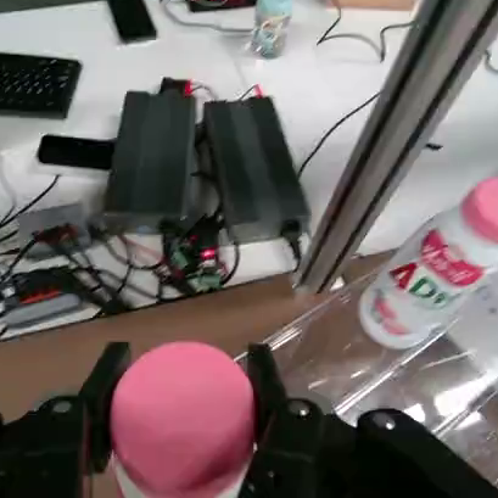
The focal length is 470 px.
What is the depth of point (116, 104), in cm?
84.2
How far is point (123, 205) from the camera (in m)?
0.670
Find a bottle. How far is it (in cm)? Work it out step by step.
Pixel: (464, 242)
Opposite edges: (416, 232), (474, 288)
Size in the image = sqrt((474 - 416)^2 + (288 - 232)^2) = 81 px
True size: about 5.4 cm
Depth = focal length * true size / size in the image = 470 * 5.4 / 81 = 31.3 cm
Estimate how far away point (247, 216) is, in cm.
67.1
